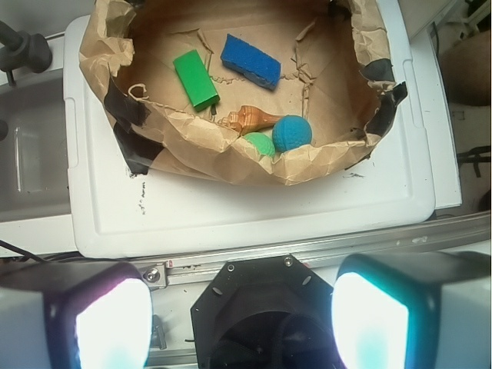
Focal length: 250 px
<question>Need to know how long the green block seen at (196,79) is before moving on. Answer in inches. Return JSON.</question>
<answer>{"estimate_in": 2.5}</answer>
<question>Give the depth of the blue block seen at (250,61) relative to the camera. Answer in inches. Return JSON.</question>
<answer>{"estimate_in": 10.6}</answer>
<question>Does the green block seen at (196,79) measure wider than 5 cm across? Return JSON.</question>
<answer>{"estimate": false}</answer>
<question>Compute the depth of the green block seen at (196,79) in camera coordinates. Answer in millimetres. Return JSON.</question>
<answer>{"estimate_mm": 265}</answer>
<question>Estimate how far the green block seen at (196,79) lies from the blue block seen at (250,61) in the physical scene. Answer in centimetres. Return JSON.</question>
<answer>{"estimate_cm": 6.2}</answer>
